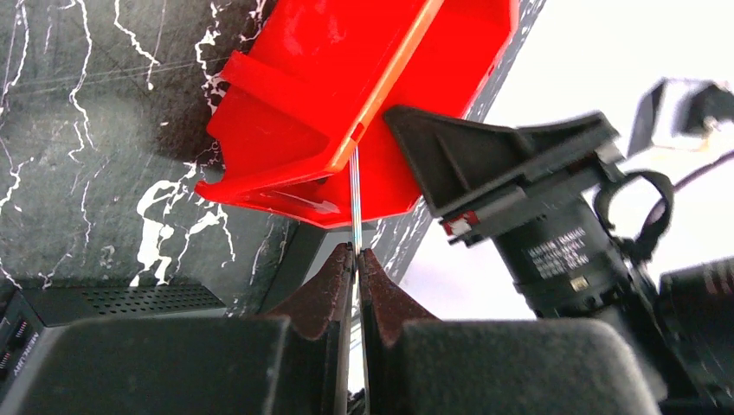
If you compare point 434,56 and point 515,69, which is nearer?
point 434,56

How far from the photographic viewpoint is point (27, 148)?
0.126 metres

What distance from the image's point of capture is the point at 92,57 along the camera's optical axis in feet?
0.419

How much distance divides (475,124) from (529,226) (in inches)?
2.62

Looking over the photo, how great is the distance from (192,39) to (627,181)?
221 mm

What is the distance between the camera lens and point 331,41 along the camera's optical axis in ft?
0.494

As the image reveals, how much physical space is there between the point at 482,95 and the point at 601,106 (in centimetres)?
19.3

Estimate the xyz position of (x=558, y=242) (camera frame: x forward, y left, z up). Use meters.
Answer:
(0.197, -0.105, -0.017)

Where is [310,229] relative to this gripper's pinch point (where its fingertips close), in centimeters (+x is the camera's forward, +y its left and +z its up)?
(14.5, 3.7, 0.3)

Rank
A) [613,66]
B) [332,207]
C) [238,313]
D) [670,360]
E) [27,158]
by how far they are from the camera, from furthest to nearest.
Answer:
1. [613,66]
2. [238,313]
3. [332,207]
4. [670,360]
5. [27,158]

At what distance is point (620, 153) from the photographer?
17.8cm

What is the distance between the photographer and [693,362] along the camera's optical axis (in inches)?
6.30

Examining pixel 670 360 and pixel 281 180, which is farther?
pixel 670 360

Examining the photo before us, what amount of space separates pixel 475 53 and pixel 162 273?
9.06 inches

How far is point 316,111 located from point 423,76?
133mm

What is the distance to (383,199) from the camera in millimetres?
247

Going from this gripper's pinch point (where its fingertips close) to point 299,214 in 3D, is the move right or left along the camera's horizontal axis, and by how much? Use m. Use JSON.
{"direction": "left", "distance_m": 0.033}

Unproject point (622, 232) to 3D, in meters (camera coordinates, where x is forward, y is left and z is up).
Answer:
(0.557, -0.395, -0.032)

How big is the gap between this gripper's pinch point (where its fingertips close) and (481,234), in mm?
86

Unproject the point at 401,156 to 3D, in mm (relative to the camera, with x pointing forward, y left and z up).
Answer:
(243, -27, 35)

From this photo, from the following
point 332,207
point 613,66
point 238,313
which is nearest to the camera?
point 332,207

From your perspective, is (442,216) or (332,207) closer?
(442,216)

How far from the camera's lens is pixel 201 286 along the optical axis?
0.231 meters

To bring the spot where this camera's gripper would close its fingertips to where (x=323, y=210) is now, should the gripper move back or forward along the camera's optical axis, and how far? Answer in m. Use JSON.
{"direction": "forward", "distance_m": 0.089}

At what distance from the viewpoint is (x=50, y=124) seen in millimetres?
128

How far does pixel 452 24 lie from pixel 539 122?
424mm

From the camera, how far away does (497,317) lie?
65.5 centimetres
